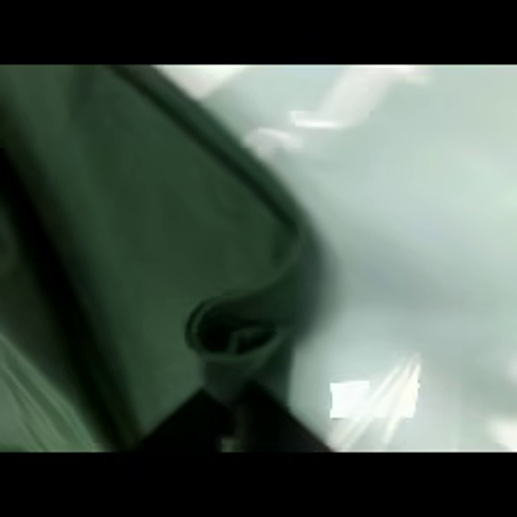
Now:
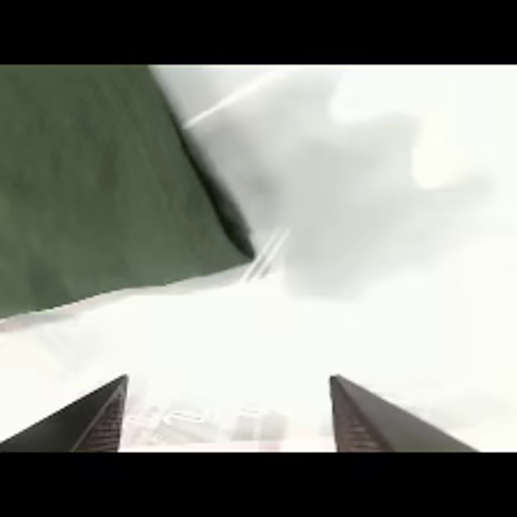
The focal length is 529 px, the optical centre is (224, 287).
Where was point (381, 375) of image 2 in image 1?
out of view
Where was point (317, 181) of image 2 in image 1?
out of view
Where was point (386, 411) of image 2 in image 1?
on the gripper
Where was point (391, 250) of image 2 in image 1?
out of view
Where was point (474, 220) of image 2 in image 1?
out of view
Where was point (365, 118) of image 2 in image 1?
out of view
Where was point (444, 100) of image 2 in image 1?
out of view
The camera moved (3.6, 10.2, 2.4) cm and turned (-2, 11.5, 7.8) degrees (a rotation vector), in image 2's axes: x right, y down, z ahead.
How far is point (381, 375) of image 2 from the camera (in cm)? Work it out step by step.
Same point in image 1: out of view, so can't triangulate
Estimated depth ≈ 19.9 cm
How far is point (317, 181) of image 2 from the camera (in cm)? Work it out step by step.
Same point in image 1: out of view, so can't triangulate
Estimated depth ≈ 16.0 cm
